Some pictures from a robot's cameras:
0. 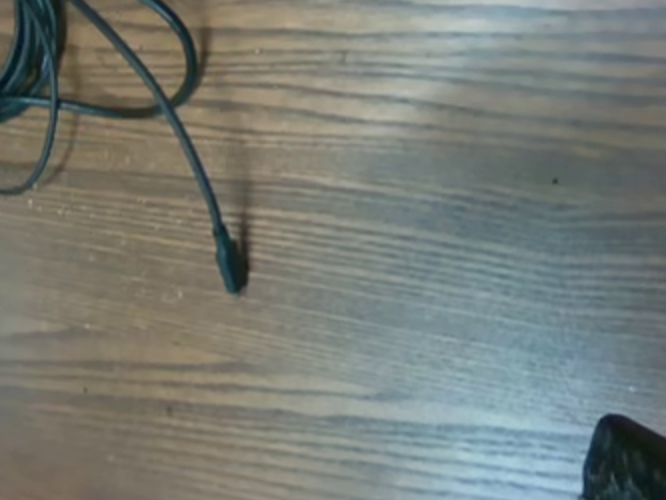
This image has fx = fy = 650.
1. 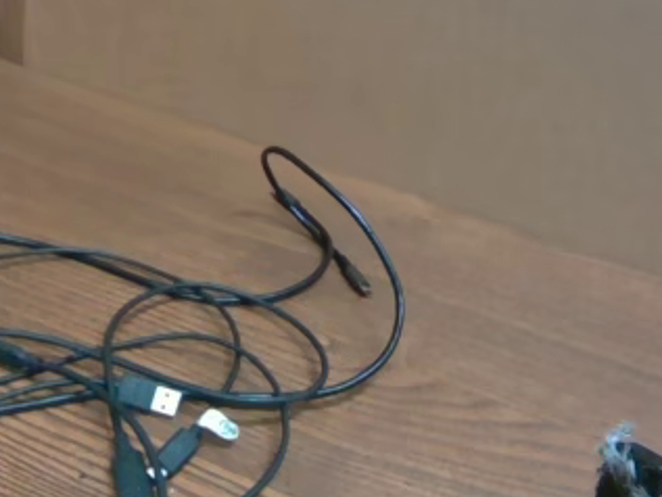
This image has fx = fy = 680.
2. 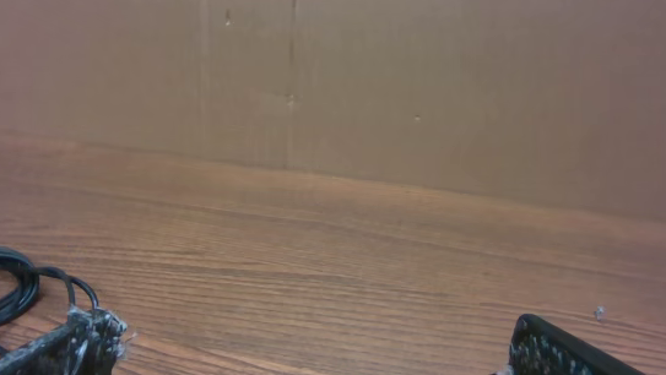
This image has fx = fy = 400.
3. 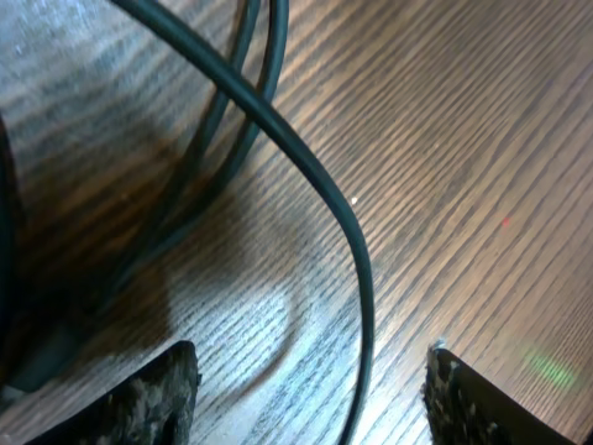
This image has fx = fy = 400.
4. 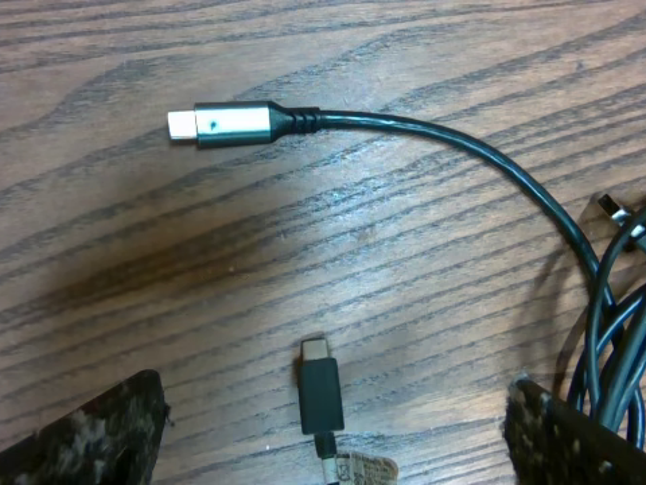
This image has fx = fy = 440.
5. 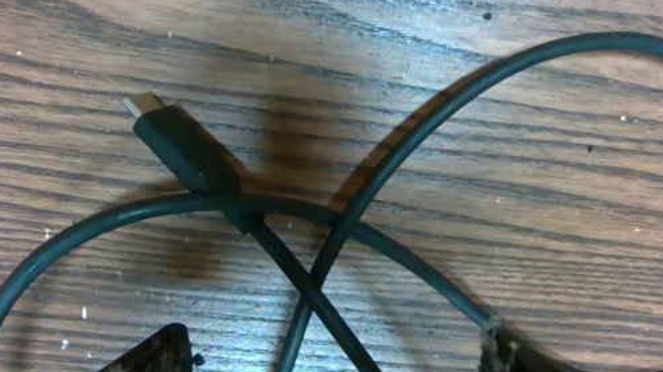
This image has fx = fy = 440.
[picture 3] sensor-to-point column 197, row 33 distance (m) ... 0.09
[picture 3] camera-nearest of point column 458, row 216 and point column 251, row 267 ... point column 251, row 267
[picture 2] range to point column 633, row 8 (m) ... 0.51
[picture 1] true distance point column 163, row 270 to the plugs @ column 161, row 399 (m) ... 0.13
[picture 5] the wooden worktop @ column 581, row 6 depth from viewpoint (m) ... 0.11
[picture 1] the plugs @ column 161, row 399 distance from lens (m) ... 0.33
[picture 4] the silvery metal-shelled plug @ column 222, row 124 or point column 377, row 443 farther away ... point column 377, row 443
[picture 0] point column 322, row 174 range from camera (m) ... 0.27
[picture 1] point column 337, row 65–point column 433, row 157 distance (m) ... 0.12
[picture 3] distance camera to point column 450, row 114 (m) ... 0.13
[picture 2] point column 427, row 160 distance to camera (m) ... 0.62
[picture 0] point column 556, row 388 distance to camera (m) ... 0.26
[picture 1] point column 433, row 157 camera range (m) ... 0.62
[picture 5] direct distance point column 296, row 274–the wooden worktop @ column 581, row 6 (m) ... 0.10
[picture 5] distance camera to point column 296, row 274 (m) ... 0.11
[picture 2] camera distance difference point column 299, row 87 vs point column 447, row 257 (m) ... 0.14
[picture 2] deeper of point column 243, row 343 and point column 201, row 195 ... point column 201, row 195
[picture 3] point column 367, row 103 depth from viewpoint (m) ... 0.12
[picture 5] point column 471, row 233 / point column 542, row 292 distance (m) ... 0.03
